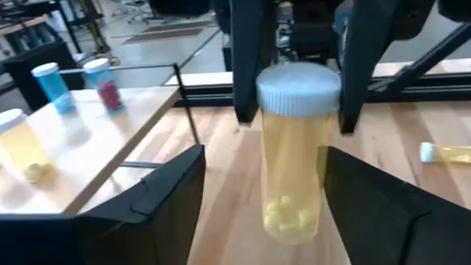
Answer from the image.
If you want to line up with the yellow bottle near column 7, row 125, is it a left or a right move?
left
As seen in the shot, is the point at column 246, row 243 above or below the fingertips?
below
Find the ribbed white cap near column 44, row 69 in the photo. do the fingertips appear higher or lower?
lower
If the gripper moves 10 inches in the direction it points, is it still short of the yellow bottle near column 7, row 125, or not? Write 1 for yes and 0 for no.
0
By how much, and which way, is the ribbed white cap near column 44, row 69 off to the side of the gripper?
left: 9.9 inches
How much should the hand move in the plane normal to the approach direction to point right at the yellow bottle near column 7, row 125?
left: 7.8 inches / down: 1.3 inches
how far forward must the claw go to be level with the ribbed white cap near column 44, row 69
9.5 inches
